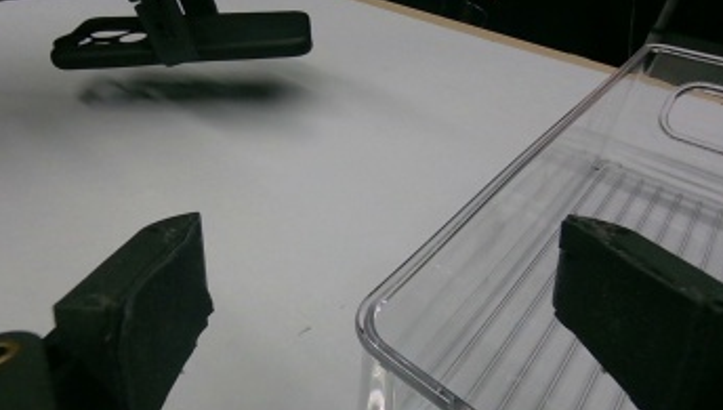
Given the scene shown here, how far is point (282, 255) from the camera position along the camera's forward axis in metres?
0.208

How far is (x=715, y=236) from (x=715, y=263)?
2.4cm

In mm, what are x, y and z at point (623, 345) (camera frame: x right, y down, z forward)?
(46, 25, 81)

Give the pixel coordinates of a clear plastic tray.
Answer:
(530,305)

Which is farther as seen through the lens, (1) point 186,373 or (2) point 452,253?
(1) point 186,373

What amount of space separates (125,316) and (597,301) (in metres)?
0.081

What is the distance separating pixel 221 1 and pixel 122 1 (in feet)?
0.352

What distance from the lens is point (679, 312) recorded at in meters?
0.069

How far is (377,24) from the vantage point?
0.495m

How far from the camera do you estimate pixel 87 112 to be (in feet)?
0.973

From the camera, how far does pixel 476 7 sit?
1.956 m

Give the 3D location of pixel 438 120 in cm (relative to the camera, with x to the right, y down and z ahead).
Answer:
(5.4, -5.9, 32.5)

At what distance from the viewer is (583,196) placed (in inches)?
10.30

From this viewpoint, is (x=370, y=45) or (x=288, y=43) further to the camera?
(x=370, y=45)

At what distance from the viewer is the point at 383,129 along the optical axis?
1.011 ft

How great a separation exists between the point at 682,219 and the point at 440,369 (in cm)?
17.2

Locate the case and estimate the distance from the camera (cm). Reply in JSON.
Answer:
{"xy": [202, 36], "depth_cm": 29.4}

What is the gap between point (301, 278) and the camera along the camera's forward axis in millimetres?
197

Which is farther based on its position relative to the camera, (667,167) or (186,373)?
(667,167)
